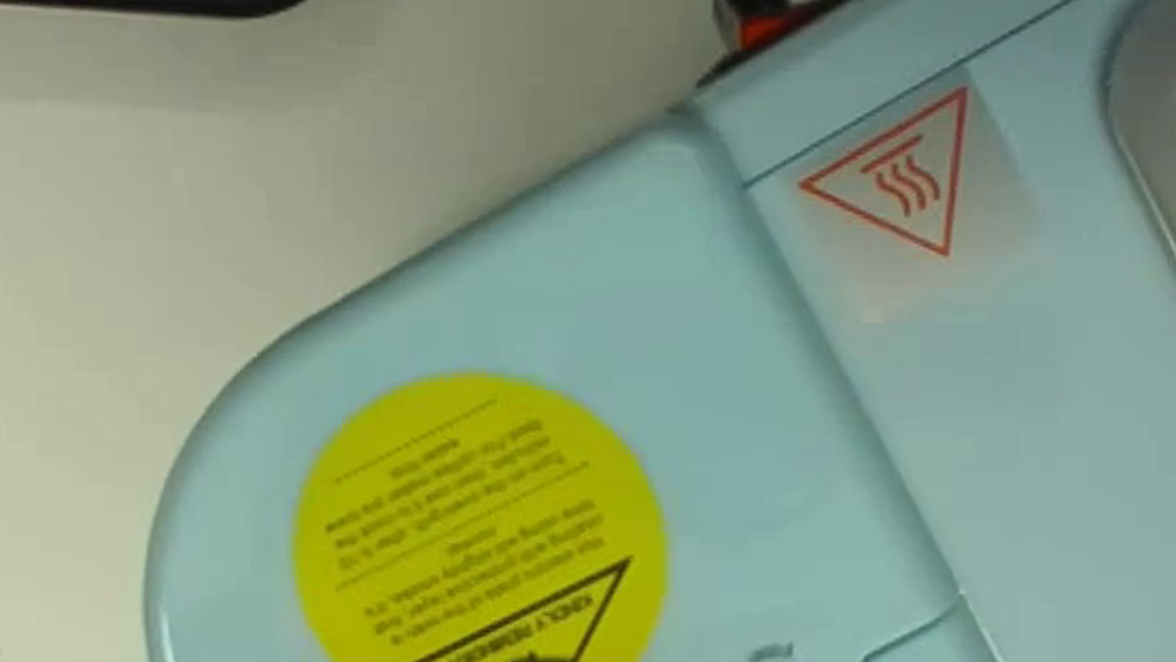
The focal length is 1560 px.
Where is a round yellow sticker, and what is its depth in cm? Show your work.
Position in the image: (478, 516)
Endpoints: (299, 595), (655, 503)
Apparent span = sqrt((655 - 299)^2 + (595 - 503)^2) = 368 px
True span: about 6.4 cm
Depth = focal length * true span / apparent span = 1560 * 6.4 / 368 = 27.1 cm
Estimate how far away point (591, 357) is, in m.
0.26
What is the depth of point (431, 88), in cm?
44.6
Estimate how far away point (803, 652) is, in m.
0.27
